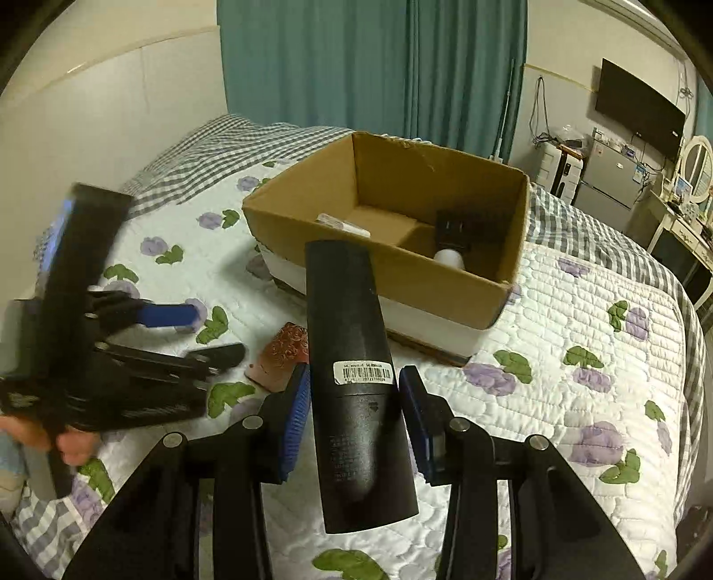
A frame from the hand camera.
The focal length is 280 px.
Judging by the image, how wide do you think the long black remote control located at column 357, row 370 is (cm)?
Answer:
3.6cm
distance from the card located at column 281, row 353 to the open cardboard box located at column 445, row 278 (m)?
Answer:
0.162m
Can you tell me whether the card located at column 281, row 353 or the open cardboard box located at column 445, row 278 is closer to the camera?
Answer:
the open cardboard box
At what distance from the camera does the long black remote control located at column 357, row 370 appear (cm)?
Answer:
10.9cm
